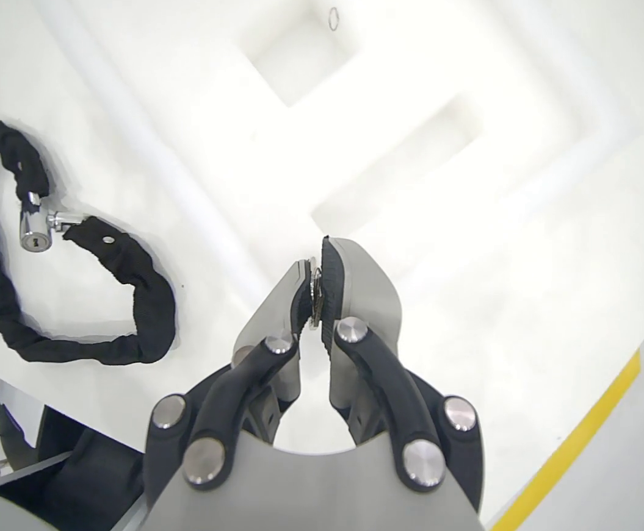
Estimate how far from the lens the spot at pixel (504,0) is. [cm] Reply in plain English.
Measured from the camera, the spot at pixel (504,0) is 18.4 centimetres away.
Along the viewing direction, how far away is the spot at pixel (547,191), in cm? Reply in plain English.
The distance from the camera to the spot at pixel (547,191) is 21.3 centimetres.
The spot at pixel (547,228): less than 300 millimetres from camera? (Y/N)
Y
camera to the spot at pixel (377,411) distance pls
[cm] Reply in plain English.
The z-distance from the camera to the spot at pixel (377,411) is 7.1 centimetres.
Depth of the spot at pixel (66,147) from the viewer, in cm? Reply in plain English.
From where the picture was taken, the spot at pixel (66,147) is about 22.1 centimetres away.
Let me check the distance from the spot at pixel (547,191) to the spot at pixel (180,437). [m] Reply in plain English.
Straight-line distance, the spot at pixel (547,191) to the spot at pixel (180,437): 0.269 metres.
